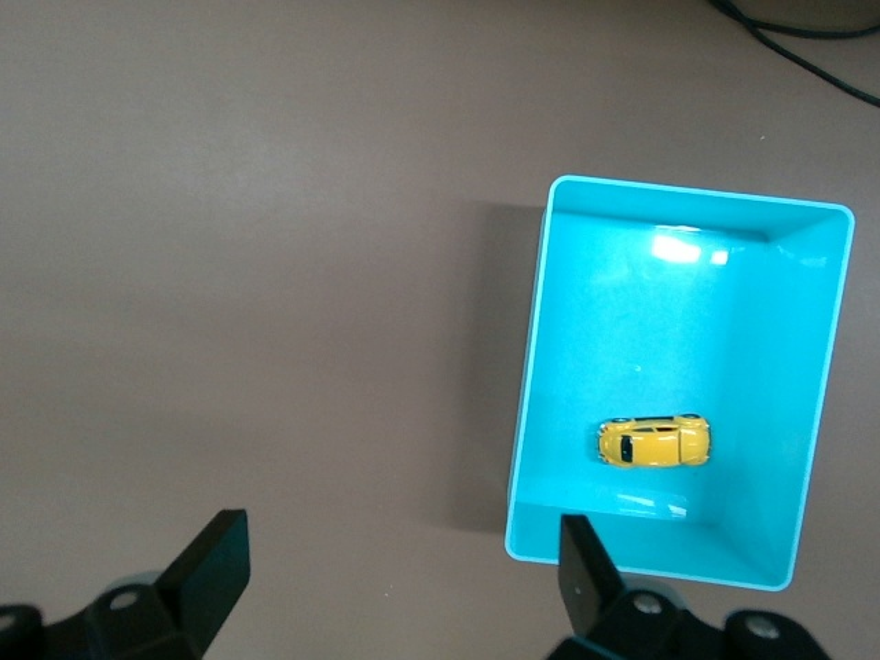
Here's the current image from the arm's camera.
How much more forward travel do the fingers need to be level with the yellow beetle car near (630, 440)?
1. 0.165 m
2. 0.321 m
2
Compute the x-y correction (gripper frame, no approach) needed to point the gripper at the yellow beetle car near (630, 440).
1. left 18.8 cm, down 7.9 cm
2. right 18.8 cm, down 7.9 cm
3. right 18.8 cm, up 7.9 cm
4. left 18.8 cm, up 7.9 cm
2
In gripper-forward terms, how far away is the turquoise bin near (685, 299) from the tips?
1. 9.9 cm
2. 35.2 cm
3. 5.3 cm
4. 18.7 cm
2
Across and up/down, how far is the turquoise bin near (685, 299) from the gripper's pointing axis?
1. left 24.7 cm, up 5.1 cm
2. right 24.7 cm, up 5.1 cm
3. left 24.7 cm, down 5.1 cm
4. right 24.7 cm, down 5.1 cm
2
